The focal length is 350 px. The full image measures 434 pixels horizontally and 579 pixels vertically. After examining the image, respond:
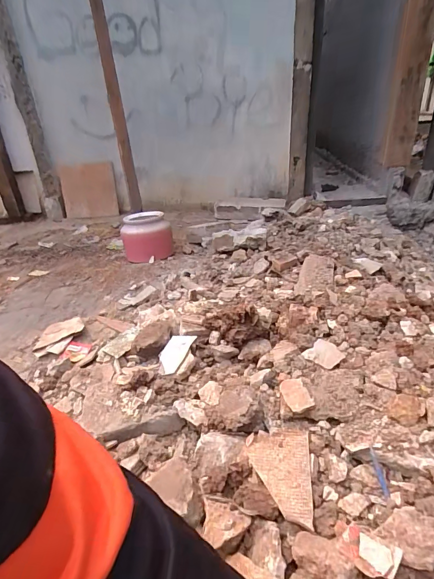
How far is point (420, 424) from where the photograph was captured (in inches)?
28.30

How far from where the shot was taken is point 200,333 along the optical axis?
1.175 metres

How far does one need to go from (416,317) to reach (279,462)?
26.66 inches

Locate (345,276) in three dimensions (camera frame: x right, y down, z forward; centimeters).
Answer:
(48.1, -5.0, 132.0)

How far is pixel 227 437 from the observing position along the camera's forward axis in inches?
31.78

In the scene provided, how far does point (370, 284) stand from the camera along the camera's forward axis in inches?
50.87

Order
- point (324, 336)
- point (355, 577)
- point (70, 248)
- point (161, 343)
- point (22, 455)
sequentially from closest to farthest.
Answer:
point (22, 455), point (355, 577), point (324, 336), point (161, 343), point (70, 248)

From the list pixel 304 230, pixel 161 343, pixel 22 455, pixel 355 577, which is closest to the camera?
pixel 22 455

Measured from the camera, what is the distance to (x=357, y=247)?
1607 millimetres

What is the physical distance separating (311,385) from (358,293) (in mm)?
451

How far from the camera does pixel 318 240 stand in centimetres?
161.6

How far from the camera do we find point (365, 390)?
2.653 feet

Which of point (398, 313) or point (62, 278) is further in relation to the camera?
point (62, 278)

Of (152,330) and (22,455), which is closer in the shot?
(22,455)

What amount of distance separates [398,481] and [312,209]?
7.336 feet

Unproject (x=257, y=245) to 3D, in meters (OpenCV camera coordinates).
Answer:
(0.187, -0.203, 1.638)

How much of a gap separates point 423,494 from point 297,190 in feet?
7.922

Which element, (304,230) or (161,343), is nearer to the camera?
(161,343)

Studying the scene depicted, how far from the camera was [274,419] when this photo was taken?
0.825 m

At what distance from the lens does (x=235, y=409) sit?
810 mm

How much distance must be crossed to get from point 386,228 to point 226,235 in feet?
4.401

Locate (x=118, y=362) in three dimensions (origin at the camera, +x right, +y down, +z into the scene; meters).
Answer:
(-0.336, 0.250, 1.206)

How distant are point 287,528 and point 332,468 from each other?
0.466ft
